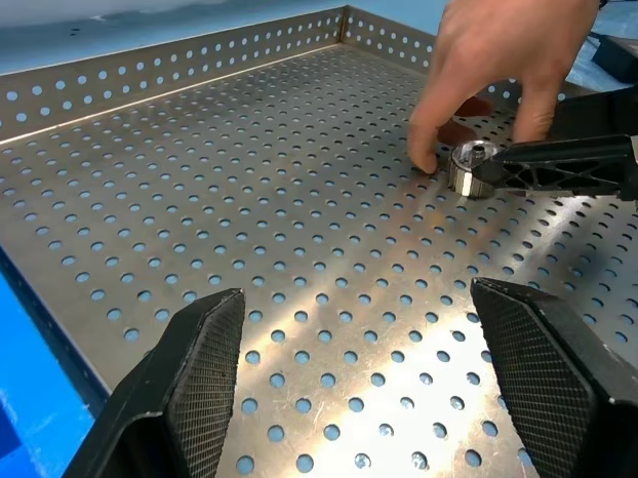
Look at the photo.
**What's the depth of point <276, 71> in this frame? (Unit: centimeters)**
The distance between the lens and point <276, 71> is 39.2cm.

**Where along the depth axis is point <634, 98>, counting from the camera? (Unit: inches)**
Point <634, 98> lies at roughly 8.9in from the camera.

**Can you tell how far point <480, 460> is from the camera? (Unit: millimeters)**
The camera is separated from point <480, 460> by 149mm.

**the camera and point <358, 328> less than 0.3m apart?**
Yep.

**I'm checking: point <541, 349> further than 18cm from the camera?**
Nope.

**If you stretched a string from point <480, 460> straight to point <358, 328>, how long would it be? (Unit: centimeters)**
Point <358, 328> lies at a distance from point <480, 460> of about 7.1cm.

